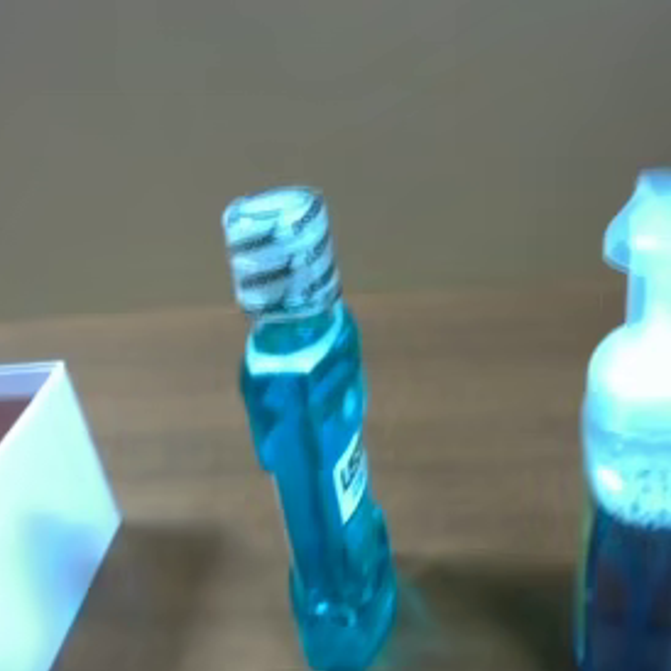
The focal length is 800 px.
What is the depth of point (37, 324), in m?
0.639
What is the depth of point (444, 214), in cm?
57.0
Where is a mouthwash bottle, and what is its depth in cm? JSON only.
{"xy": [304, 388], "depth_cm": 23.7}
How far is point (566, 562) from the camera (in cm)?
34.3
